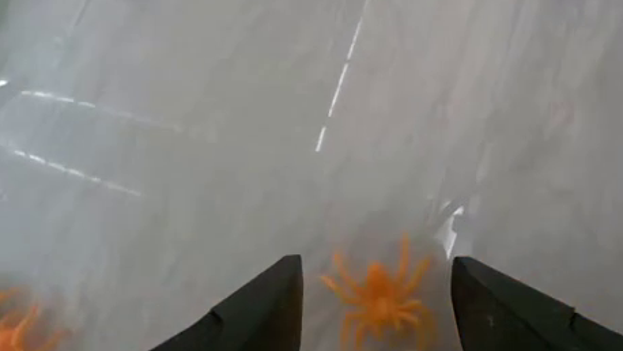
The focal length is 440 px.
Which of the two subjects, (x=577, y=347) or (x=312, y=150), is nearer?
(x=577, y=347)

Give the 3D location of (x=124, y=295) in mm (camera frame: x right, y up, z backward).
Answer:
(-53, -34, -125)

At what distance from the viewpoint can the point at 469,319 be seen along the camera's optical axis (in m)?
0.090

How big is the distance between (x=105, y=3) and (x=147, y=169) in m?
0.059

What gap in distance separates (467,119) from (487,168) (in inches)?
0.60

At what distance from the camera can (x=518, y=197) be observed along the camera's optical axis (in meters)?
0.116

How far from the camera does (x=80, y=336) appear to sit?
0.407 feet

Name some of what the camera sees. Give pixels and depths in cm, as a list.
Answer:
- orange spider (376,297): 11.5 cm
- table (607,127): 11.7 cm

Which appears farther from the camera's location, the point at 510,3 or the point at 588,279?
the point at 510,3

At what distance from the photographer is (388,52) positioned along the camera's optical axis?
0.432 feet

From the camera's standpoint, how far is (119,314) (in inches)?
4.89

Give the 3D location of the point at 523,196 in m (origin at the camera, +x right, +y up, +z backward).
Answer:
(0.058, -0.006, -0.116)

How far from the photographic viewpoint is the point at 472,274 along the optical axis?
9.1cm

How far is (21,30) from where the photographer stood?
151 mm

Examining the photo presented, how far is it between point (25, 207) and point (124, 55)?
2.17 inches

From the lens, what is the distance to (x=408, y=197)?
4.74 inches

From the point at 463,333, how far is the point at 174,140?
9.6cm

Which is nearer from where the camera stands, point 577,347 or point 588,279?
point 577,347
